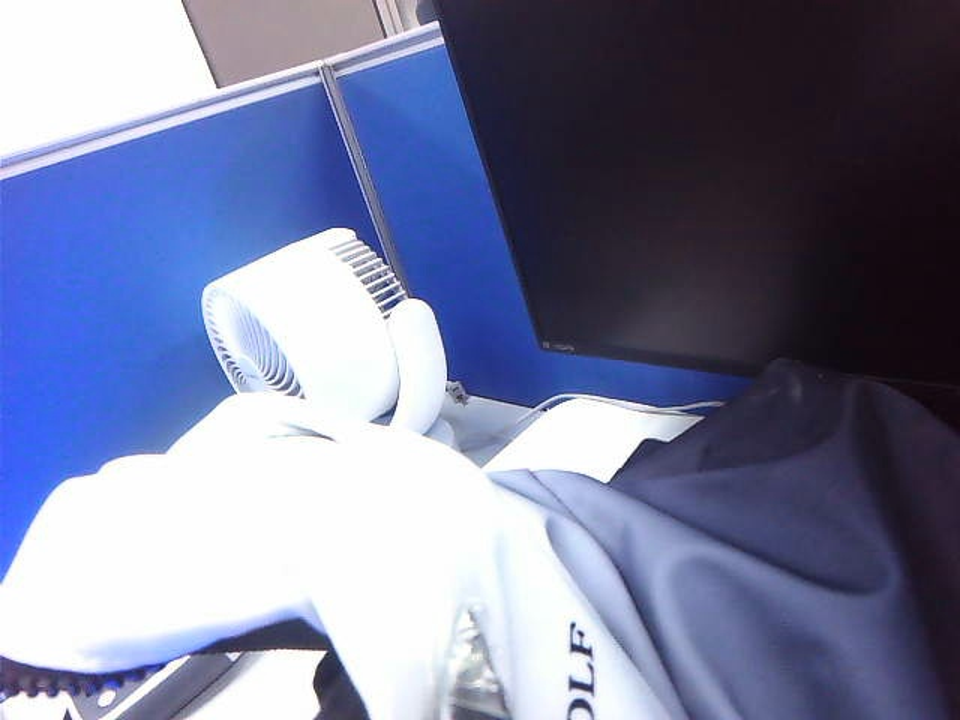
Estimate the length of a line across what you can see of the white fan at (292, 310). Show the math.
Actual span ≈ 26.1 cm
Edge pixels: (205, 289), (441, 346)
Span in pixels = √((441 − 205)² + (346 − 289)²) = 243 px
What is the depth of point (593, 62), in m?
0.413
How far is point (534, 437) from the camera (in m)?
0.744
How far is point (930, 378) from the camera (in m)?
0.381
